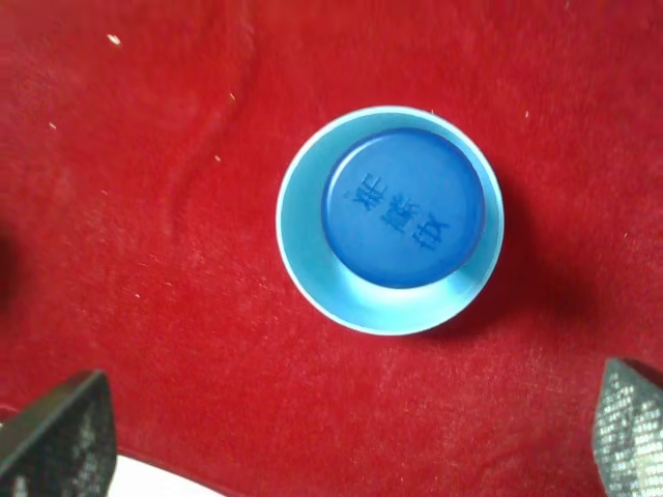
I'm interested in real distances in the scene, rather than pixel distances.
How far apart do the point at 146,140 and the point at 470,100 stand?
195 mm

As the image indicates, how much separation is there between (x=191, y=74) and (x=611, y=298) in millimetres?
277

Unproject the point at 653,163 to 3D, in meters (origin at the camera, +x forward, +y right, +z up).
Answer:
(0.345, 0.177, 0.049)

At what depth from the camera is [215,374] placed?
1.301 ft

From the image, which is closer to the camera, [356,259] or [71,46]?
[356,259]

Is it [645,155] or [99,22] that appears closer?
[645,155]

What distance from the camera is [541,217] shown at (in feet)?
1.170

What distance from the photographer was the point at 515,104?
1.151ft

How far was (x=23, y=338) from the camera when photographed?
16.26 inches

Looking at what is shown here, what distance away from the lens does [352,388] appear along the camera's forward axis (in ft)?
1.262

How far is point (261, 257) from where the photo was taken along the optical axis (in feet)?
1.256

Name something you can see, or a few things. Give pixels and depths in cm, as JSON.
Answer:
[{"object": "blue cap", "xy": [403, 206], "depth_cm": 18.8}]

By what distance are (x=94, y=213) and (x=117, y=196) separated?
0.019 meters

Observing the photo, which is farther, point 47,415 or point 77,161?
point 77,161

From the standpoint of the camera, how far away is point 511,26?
13.63 inches

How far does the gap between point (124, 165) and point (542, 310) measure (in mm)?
265

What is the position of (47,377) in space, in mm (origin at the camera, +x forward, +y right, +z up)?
(414, -185, -82)

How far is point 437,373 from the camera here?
0.376 m
